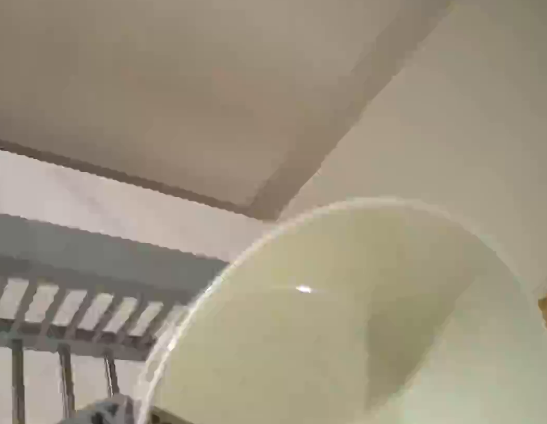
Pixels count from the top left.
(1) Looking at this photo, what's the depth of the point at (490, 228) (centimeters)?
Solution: I'd estimate 100.7 cm.
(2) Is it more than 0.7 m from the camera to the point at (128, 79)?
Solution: yes
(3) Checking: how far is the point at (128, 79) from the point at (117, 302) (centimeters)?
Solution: Roughly 72.5 cm in a straight line.
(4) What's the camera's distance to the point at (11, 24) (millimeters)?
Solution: Depth: 793 mm.
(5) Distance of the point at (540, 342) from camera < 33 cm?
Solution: yes
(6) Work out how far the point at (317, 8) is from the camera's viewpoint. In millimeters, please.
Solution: Somewhere near 1016 mm.
